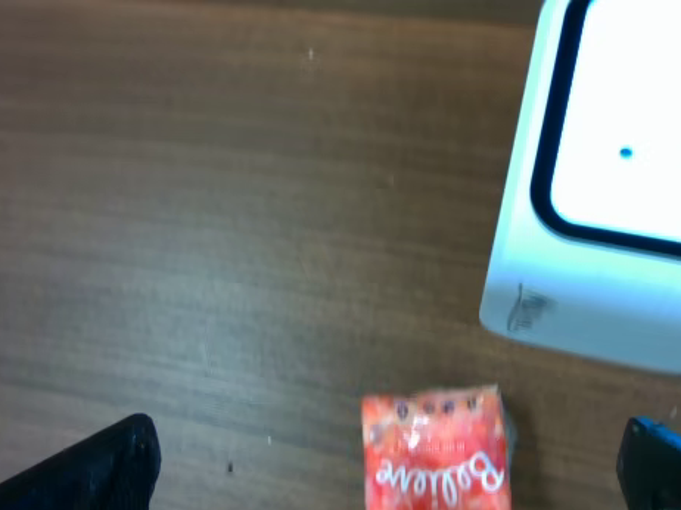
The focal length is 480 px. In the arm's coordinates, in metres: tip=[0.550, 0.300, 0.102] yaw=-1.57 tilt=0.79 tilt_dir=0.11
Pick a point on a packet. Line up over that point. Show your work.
Packet: at (438, 434)
Spot straight below the gripper: (412, 439)
Offset right in the picture: about 0.009 m
Offset up in the picture: about 0.002 m
Picture right, in the arm's axes = (cos(yaw), sin(yaw)) = (cos(-1.57), sin(-1.57)) = (0.001, -1.000)
Picture up, in the arm's axes = (-sin(yaw), cos(yaw)) = (1.000, 0.001)
Move = offset right * picture right + offset up * picture up = 0.009 * (0.001, -1.000) + 0.002 * (1.000, 0.001) = (0.002, -0.009) m
Target = tip + move = (0.550, 0.300) + (0.002, -0.009) = (0.552, 0.291) m
Length of the move = sqrt(0.002^2 + (-0.009)^2) = 0.009 m
Lined up before the move (within 0.02 m)? 0.009 < 0.02, so yes
